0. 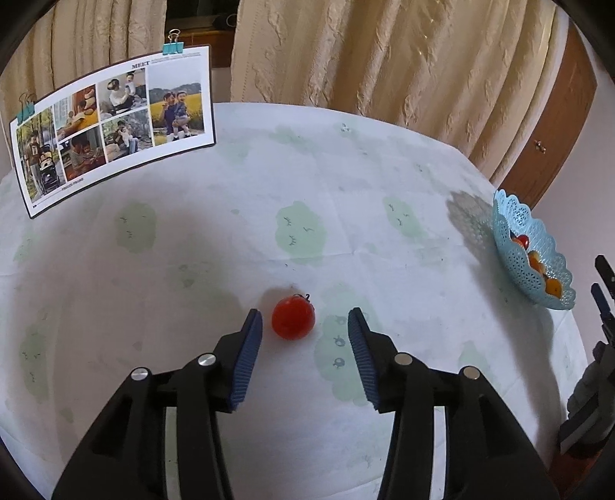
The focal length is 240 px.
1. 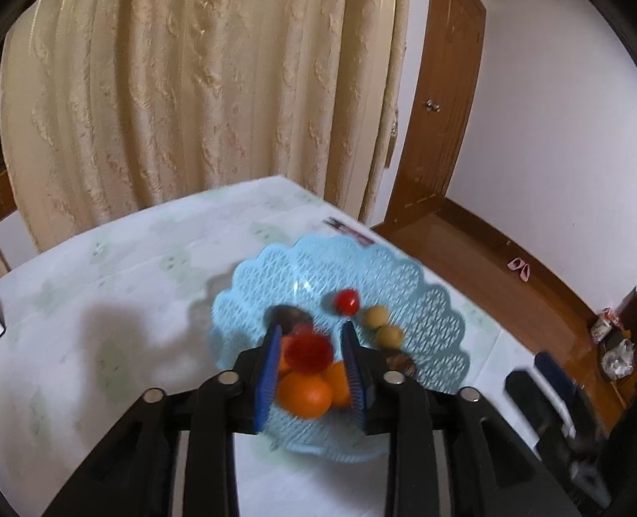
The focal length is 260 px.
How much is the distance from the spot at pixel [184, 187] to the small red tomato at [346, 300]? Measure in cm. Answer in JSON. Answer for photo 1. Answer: {"result_cm": 58.3}
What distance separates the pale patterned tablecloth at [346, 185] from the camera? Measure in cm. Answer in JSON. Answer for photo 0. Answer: {"result_cm": 26.4}
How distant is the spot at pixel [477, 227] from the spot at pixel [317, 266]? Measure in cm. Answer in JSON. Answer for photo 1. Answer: {"result_cm": 234.5}
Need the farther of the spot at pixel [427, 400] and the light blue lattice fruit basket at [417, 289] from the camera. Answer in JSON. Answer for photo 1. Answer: {"result": "light blue lattice fruit basket at [417, 289]"}
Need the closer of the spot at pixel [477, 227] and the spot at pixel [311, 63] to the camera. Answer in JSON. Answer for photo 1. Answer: {"result": "spot at pixel [311, 63]"}
